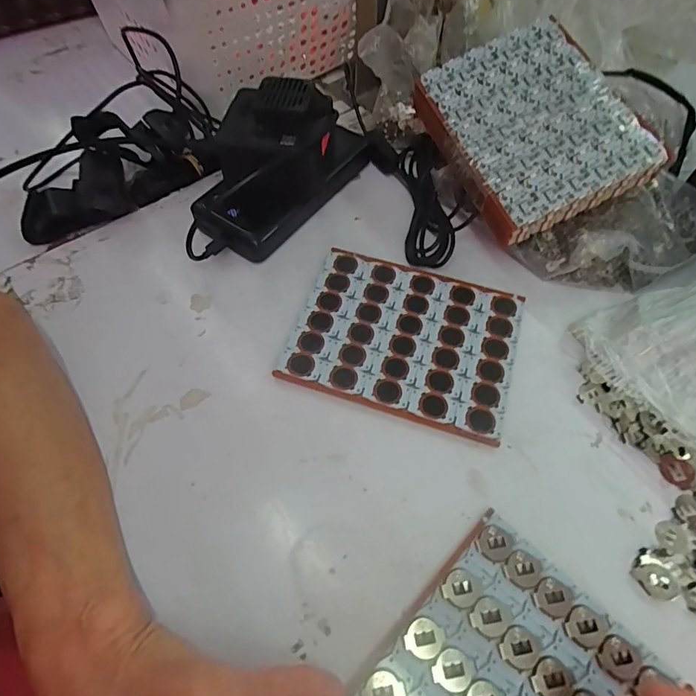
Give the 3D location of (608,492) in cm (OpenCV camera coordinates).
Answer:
(15.2, 8.4, 26.7)

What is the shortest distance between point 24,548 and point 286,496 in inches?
4.97

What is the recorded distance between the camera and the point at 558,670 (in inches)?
8.63

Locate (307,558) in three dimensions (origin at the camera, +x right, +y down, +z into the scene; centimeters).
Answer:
(-2.2, 11.3, 24.9)

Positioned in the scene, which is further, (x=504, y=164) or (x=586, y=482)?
(x=504, y=164)

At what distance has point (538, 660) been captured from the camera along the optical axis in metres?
0.221

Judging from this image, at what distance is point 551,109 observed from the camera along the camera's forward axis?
0.312 m

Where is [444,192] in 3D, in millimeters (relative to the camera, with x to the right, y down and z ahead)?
(80, -128, 370)

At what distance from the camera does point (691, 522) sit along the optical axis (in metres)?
0.257

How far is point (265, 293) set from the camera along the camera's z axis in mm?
336

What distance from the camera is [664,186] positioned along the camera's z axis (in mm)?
371

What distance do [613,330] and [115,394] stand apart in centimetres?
33.1

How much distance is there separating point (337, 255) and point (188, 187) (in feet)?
0.511

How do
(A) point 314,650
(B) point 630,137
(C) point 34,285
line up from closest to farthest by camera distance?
1. (A) point 314,650
2. (B) point 630,137
3. (C) point 34,285

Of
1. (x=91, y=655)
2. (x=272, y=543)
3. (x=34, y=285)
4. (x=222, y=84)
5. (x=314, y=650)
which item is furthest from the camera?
(x=222, y=84)

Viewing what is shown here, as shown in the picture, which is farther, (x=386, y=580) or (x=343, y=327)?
(x=343, y=327)

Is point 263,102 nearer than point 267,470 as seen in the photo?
No

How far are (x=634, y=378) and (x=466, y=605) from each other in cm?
16.8

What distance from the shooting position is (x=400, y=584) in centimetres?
24.2

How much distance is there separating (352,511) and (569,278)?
229mm

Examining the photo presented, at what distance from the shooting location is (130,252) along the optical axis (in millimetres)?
360

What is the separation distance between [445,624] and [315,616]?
65 millimetres

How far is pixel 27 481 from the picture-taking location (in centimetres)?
22.8
